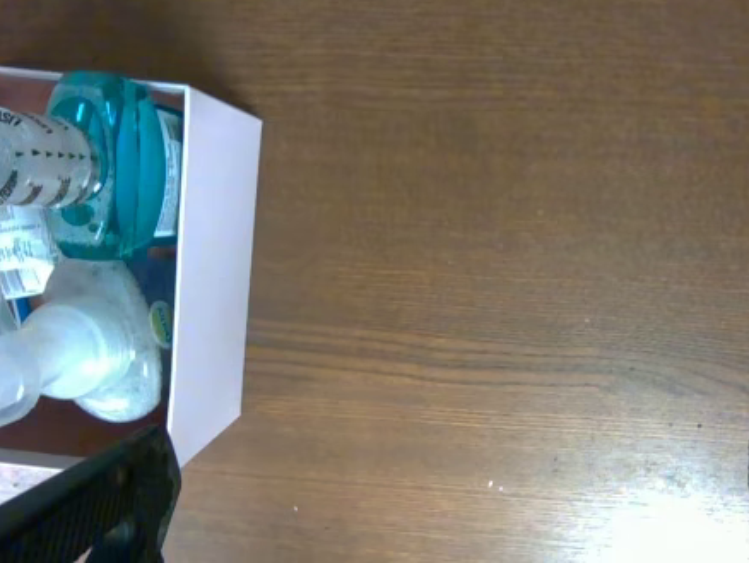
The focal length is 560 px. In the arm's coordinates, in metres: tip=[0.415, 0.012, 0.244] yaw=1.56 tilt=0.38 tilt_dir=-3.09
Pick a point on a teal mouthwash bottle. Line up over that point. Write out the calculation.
Teal mouthwash bottle: at (84, 160)
Going straight down, the gripper lands at: (456, 290)
Offset right in the image ≈ -0.138 m
Offset up in the image ≈ 0.065 m
Image right, in the arm's axes = (cos(yaw), sin(yaw)) = (cos(1.56), sin(1.56)) = (0.011, 1.000)
Image up, in the arm's axes = (-sin(yaw), cos(yaw)) = (-1.000, 0.011)
Move = offset right · image right + offset up · image up = -0.138 · (0.011, 1.000) + 0.065 · (-1.000, 0.011) = (-0.067, -0.137) m
Goal = tip + move = (0.415, 0.012) + (-0.067, -0.137) = (0.348, -0.125) m
Length of the move = √((-0.067)² + (-0.137)²) = 0.153 m
Lined up to begin with (within 0.02 m)? 0.153 ≥ 0.02, so no
